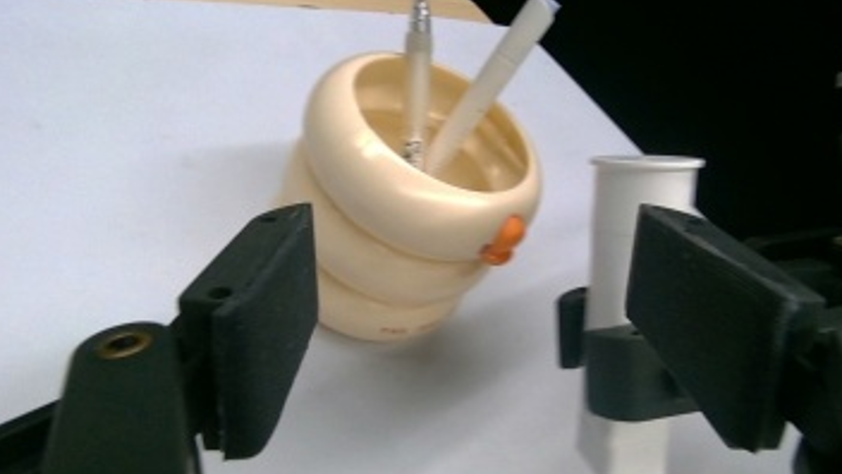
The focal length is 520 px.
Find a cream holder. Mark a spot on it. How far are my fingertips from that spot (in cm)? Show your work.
Where the fingertips would meet: at (487, 266), depth ≈ 11.2 cm
Cream holder: at (412, 231), depth ≈ 17.7 cm
Ahead = object depth − fingertip depth = 17.7 − 11.2 = 6.5 cm
Right of the fingertips ≈ -1.9 cm
Down from the fingertips ≈ -0.8 cm
Total distance = √(ahead² + right² + down²) = √(6.5² + (-1.9)² + (-0.8)²) = 6.8 cm
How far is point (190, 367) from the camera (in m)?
0.071
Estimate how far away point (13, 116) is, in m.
0.233
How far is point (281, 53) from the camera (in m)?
0.355
